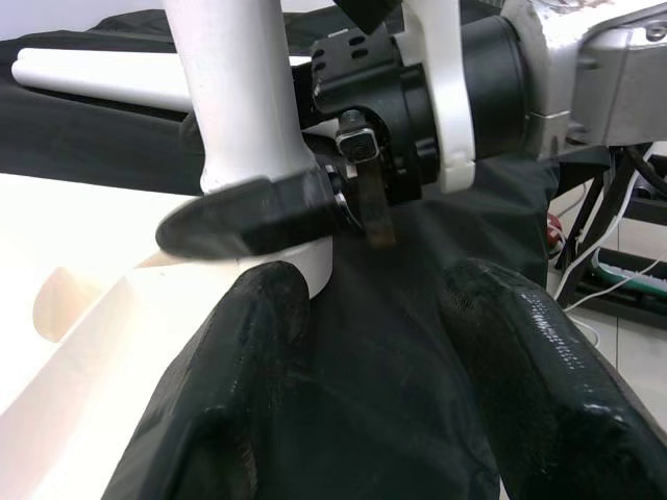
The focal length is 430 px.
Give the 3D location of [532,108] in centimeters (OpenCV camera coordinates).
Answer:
(6.2, -4.5, 13.7)

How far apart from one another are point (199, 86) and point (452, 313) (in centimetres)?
12.2

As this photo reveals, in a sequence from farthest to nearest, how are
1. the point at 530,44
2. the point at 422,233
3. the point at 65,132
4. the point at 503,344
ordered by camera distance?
1. the point at 65,132
2. the point at 422,233
3. the point at 530,44
4. the point at 503,344

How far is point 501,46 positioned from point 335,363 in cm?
12.5

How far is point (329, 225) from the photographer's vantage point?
147 millimetres

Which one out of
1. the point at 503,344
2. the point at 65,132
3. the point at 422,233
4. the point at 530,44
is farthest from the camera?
the point at 65,132

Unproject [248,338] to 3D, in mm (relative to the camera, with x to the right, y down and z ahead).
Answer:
(-14, 14, 67)

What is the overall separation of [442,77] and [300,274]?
0.074 meters

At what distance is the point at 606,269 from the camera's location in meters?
0.876

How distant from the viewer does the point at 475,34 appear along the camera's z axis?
0.448ft

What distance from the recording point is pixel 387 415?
154mm

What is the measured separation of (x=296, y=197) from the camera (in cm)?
14.0

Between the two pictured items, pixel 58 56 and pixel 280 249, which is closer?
pixel 280 249

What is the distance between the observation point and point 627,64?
4.81 inches

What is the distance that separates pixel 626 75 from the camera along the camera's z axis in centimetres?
12.4

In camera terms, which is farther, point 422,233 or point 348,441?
point 422,233

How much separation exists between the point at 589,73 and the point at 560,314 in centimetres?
9.3

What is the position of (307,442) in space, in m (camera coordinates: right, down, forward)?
(-0.011, 0.066, 0.146)

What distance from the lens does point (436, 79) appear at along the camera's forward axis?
0.129 meters

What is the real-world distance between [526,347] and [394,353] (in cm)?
11.1

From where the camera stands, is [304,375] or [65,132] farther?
[65,132]

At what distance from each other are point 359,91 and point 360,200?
0.035m

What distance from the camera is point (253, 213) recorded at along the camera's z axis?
0.460 ft
